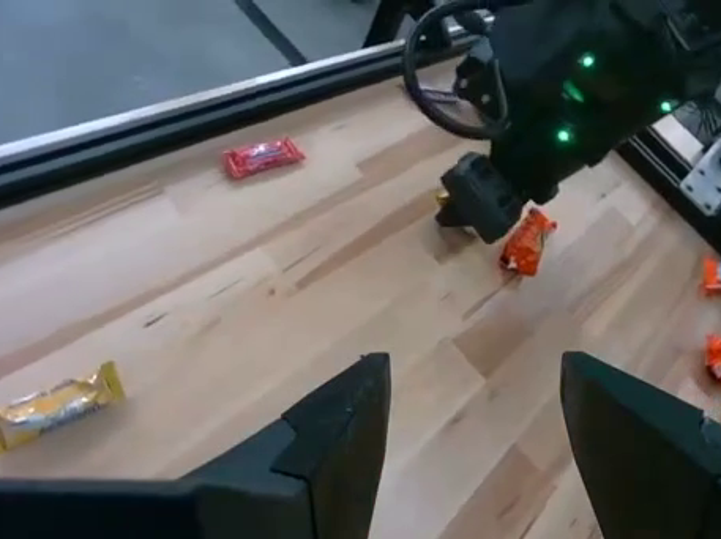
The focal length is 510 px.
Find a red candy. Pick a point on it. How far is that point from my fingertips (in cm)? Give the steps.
Where the fingertips would meet: pixel (483, 378), depth ≈ 11.0 cm
Red candy: pixel (262, 156), depth ≈ 39.1 cm
Ahead = object depth − fingertip depth = 39.1 − 11.0 = 28.1 cm
Right of the fingertips ≈ -14.3 cm
Down from the fingertips ≈ -12.0 cm
Straight-line distance = √(ahead² + right² + down²) = √(28.1² + (-14.3)² + (-12.0)²) = 33.7 cm
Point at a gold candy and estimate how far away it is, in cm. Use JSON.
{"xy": [52, 404], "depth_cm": 25.2}
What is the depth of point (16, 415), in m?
0.247
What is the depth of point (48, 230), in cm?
30.5
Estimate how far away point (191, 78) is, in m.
1.541
